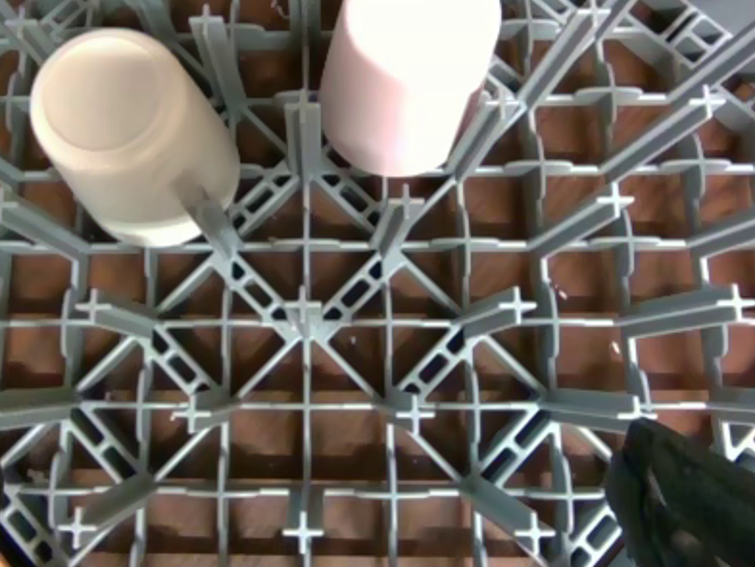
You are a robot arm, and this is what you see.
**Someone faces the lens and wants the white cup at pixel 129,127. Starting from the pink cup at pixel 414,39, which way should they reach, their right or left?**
right

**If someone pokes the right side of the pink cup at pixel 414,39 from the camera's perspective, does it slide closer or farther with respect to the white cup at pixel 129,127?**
closer

